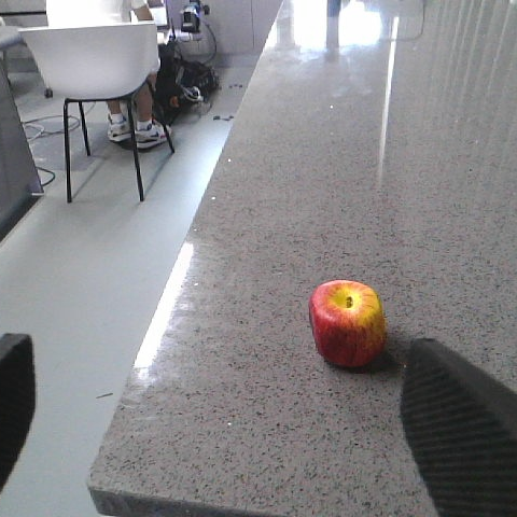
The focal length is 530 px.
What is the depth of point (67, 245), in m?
2.176
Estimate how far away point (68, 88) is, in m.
2.246
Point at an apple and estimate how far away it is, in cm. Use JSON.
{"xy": [346, 309], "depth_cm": 45.8}
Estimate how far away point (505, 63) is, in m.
1.105
